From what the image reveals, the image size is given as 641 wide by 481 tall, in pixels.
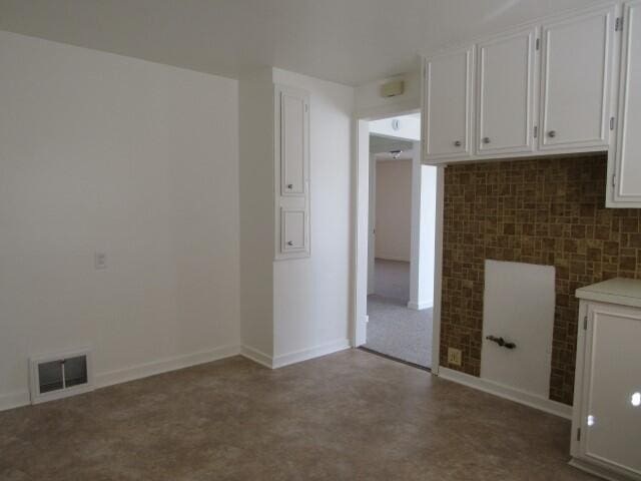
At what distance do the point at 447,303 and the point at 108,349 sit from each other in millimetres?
2585

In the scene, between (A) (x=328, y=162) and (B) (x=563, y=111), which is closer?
(B) (x=563, y=111)

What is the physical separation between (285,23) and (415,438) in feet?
8.42

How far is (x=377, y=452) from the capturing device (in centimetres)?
249

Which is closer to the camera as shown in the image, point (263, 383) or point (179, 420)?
point (179, 420)

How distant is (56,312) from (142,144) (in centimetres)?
134

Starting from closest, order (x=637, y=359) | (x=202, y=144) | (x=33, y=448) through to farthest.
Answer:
1. (x=637, y=359)
2. (x=33, y=448)
3. (x=202, y=144)

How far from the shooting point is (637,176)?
7.51ft

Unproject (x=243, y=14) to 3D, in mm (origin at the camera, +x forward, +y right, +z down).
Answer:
(2584, -437, -1289)

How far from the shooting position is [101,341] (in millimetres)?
3326

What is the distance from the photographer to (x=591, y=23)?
2395 millimetres

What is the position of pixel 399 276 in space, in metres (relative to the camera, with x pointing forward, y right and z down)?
(8.55, 1.49, 0.67)

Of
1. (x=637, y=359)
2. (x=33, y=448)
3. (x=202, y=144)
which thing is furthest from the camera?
(x=202, y=144)

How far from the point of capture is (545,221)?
297 cm

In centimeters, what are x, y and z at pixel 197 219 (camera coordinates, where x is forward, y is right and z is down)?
(376, -102, -17)

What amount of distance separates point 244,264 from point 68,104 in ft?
5.87

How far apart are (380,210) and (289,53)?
27.5 feet

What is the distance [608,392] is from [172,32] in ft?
10.4

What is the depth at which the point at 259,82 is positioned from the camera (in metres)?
3.70

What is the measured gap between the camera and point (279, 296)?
3.73 m

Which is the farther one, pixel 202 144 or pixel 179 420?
pixel 202 144

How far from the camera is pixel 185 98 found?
3629 mm

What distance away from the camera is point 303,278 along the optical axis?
3.88m
